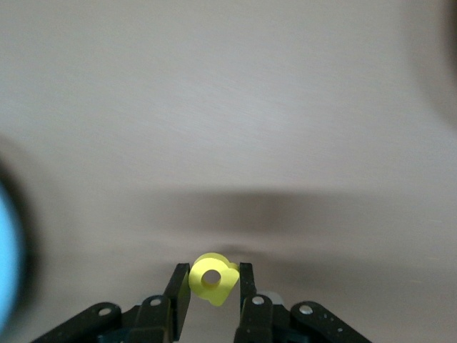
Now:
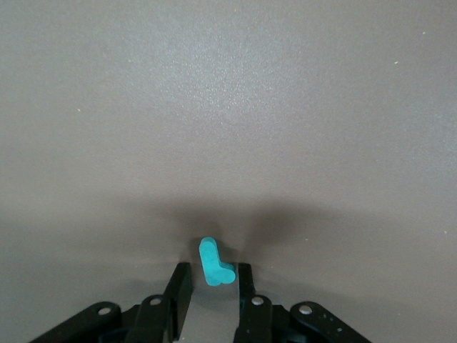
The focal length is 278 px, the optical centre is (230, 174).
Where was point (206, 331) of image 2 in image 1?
out of view
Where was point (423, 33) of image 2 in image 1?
[433, 259]
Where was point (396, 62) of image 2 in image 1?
[417, 281]
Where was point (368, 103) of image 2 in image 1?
[401, 313]
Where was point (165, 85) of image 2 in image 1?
hidden
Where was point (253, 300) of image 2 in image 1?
on the gripper
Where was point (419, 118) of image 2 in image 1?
[443, 319]
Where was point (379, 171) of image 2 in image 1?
out of view
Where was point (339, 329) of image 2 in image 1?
on the gripper
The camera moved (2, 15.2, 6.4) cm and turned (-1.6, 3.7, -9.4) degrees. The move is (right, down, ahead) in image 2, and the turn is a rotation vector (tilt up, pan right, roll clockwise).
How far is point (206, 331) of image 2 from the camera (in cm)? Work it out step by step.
Same point in image 1: out of view, so can't triangulate
Depth ≈ 16.0 cm
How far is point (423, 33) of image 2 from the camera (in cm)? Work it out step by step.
Same point in image 1: (433, 259)
Lens distortion: small
Without the rotation = (433, 259) rotated by (1.6, -3.7, 9.4) degrees = (390, 276)
Parallax in y = 276 − 33 = 243 px
Pixels from centre = 276 − 174 = 102 px
Depth = (focal length × move down − pixels from centre × move ahead) ÷ parallax = (278 × 15.2 − 102 × 6.4) ÷ 243 = (4225.6 − 652.8) ÷ 243 = 3572.8 ÷ 243 = 14.7 cm
